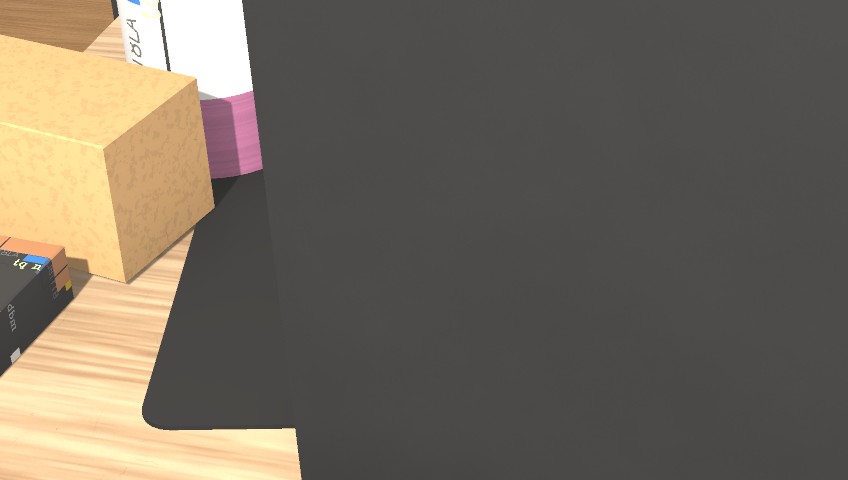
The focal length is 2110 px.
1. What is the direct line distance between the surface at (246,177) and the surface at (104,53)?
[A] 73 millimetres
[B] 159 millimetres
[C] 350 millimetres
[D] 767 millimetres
[B] 159 millimetres
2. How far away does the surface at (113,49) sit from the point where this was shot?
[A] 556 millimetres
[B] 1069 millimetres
[B] 1069 millimetres
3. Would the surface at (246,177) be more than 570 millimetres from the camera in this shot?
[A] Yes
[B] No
[A] Yes
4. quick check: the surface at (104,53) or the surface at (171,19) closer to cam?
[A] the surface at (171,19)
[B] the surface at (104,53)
[A] the surface at (171,19)
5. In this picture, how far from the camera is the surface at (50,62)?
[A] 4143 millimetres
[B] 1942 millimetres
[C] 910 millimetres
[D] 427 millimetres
[C] 910 millimetres
